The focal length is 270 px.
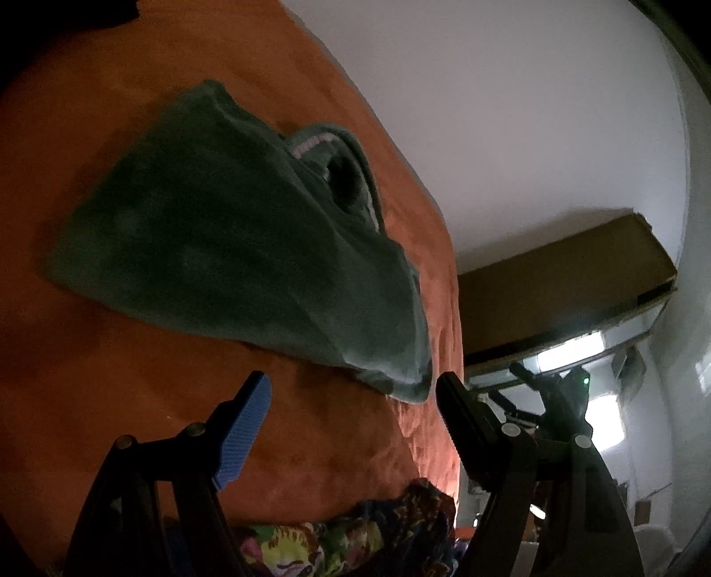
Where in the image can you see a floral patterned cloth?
(356, 537)

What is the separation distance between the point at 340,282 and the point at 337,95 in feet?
2.475

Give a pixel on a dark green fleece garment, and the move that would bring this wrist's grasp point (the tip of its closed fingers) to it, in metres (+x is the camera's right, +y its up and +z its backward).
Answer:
(213, 249), offset (-0.109, 0.075, -0.065)

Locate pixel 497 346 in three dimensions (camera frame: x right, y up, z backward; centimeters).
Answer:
(78.5, -25.3, -132.6)

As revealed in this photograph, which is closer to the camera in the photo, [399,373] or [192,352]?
[192,352]

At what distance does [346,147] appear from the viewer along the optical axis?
494 millimetres

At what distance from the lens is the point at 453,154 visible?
1.111m

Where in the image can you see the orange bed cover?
[89, 400]

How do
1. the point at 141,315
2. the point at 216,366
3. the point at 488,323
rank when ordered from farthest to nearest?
the point at 488,323, the point at 216,366, the point at 141,315

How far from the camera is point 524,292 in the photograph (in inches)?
53.31

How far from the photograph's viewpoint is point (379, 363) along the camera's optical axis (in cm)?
34.9

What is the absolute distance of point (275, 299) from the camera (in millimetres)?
237

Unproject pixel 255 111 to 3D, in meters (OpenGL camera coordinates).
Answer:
(-0.163, 0.320, -0.363)

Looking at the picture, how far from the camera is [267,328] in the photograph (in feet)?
0.768

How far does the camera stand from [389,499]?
1.182 feet

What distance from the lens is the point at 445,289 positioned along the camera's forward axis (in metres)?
0.976

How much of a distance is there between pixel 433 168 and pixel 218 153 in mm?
1234

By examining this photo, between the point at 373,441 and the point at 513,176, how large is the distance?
1355 millimetres

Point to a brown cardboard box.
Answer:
(565,284)

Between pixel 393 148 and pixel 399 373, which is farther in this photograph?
pixel 393 148

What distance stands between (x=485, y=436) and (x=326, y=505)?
0.971 feet
